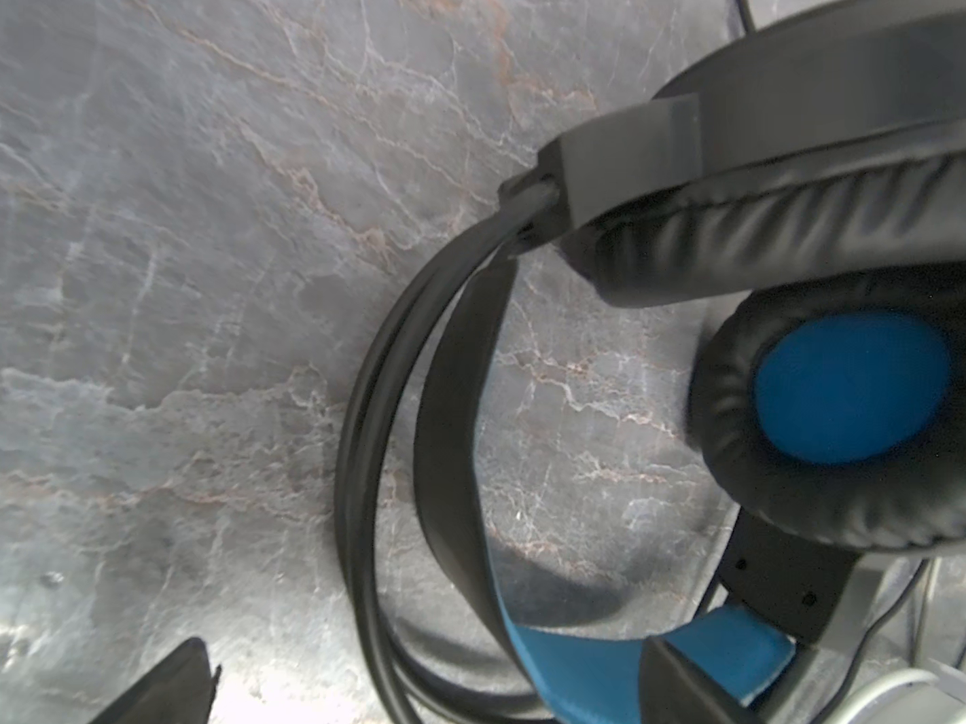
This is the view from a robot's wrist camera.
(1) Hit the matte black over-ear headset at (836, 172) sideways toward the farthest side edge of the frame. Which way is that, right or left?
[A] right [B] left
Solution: [B]
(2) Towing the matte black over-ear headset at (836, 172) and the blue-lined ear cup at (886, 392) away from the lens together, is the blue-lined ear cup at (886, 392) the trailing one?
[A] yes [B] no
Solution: [B]
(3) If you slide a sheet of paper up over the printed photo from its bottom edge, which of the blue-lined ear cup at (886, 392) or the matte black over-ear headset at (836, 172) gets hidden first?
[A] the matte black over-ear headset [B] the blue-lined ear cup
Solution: [B]
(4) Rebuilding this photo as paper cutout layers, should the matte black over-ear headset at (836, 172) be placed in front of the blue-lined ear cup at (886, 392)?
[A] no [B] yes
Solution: [B]
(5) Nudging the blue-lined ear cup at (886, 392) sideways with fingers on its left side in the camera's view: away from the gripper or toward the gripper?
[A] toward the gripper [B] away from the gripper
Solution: [B]
